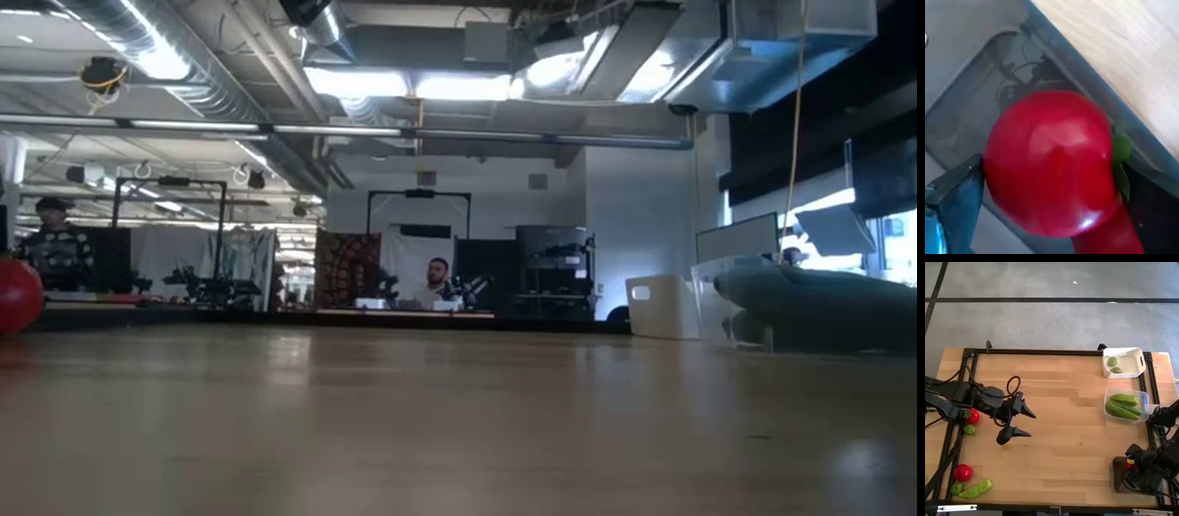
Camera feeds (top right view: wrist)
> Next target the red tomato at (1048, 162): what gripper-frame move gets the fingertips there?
To touch the red tomato at (1048, 162), the robot must shift its gripper 6mm to the left, 12mm up and 18mm back.
